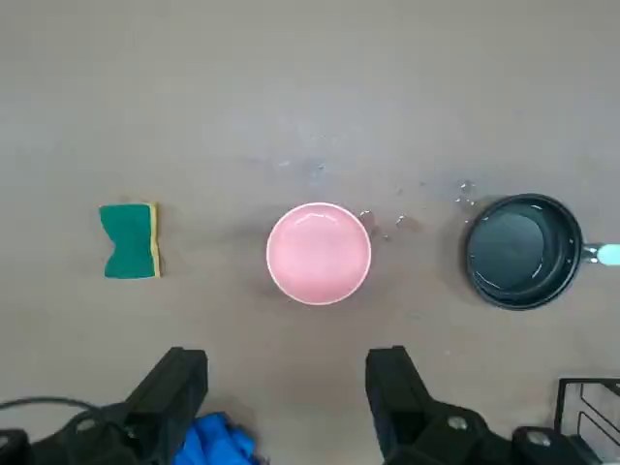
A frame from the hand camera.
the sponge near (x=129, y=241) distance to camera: 51.5 cm
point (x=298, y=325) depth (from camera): 55.6 cm
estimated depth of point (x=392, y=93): 50.7 cm
